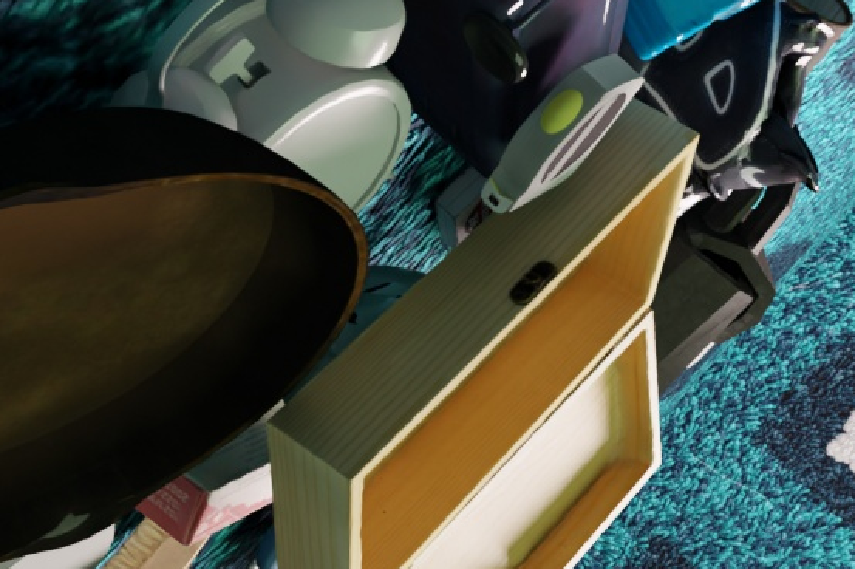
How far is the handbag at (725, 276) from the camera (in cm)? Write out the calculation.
Edge pixels: (795, 184), (662, 394)
Actual span ≈ 16.8 cm
Apparent span = √((795 − 662)² + (394 − 184)²) = 249 px
Focal length ≈ 1420 px
Depth = focal length × actual span / apparent span = 1420 × 16.8 / 249 = 95.8 cm
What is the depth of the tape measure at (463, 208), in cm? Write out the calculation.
Edge pixels: (437, 225), (487, 179)
Actual span ≈ 4.0 cm
Apparent span = √((487 − 437)² + (225 − 179)²) = 68 px
Depth = focal length × actual span / apparent span = 1420 × 4.0 / 68 = 83.5 cm
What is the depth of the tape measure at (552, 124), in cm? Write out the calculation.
Edge pixels: (625, 60), (491, 211)
Actual span ≈ 8.0 cm
Apparent span = √((625 − 491)² + (211 − 60)²) = 202 px
Depth = focal length × actual span / apparent span = 1420 × 8.0 / 202 = 56.2 cm
